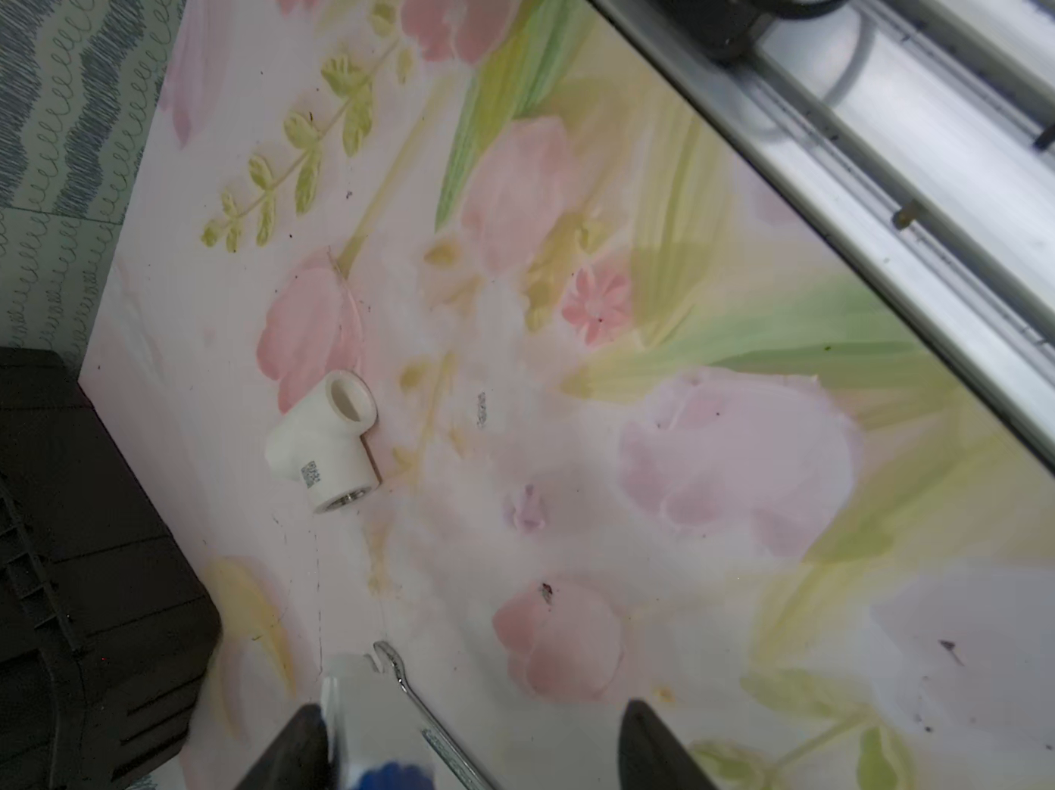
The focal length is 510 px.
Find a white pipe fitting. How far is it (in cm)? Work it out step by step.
Position in the image: (313, 446)
Edge pixels: (295, 405), (376, 486)
Apparent size = sqrt((376 - 295)**2 + (486 - 405)**2) = 115 px
Physical size ~ 5.8 cm
Distance = focal length * physical size / apparent size = 510 * 5.8 / 115 = 25.7 cm
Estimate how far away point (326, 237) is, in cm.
29.3
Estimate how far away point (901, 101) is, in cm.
14.6
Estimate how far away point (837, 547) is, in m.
0.165
